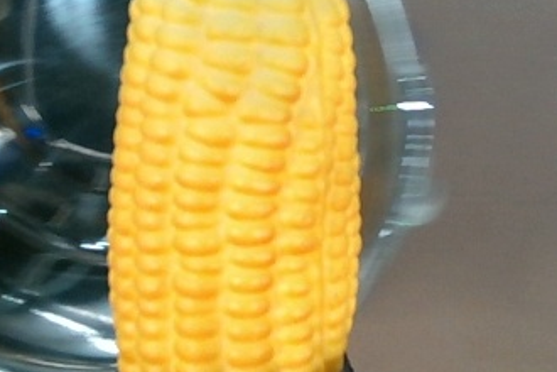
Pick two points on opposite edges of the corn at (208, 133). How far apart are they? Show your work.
Physical size ≈ 3.9 cm
Endpoints: (115, 133), (356, 133)
Size in the image = 356 - 115 = 241 px
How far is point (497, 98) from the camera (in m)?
0.321
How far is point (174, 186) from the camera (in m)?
0.098
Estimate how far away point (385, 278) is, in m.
0.355
